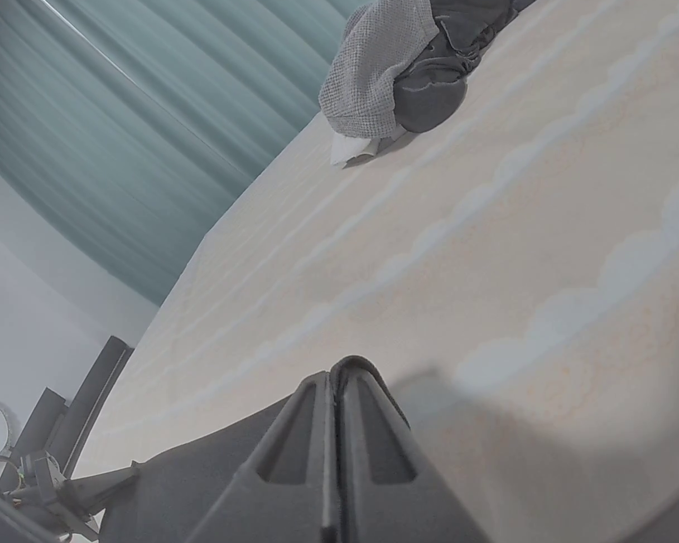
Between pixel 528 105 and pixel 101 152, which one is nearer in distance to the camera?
pixel 528 105

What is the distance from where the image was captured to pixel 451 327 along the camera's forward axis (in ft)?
0.359

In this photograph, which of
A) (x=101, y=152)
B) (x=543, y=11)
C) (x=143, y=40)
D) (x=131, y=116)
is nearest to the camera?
(x=543, y=11)

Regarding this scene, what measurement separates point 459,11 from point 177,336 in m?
0.630

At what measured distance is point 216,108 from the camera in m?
1.304

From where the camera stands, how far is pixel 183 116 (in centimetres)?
131.8

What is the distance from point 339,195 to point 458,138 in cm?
13.6

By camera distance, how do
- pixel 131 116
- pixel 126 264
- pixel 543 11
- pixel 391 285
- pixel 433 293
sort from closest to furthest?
1. pixel 433 293
2. pixel 391 285
3. pixel 543 11
4. pixel 131 116
5. pixel 126 264

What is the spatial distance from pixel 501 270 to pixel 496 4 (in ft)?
1.038

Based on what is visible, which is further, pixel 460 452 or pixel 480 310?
pixel 480 310

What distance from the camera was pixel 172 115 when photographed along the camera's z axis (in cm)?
131.3

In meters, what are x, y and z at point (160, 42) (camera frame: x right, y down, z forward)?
(-0.938, -1.155, 1.044)

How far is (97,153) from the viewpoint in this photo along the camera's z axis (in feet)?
4.665

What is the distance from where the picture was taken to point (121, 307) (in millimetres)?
2083

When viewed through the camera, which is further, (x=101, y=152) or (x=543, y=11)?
(x=101, y=152)

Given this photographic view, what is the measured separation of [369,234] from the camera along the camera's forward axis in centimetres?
19.7

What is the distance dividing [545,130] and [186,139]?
175.5 cm

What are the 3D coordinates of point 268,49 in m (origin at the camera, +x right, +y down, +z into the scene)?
(-0.347, -1.062, 1.120)

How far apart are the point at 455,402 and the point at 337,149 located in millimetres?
277

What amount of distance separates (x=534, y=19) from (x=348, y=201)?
262 mm

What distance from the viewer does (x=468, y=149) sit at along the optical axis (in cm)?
16.3

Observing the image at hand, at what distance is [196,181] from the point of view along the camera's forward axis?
1.580m

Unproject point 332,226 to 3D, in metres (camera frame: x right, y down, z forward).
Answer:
(-0.006, -0.039, 0.251)
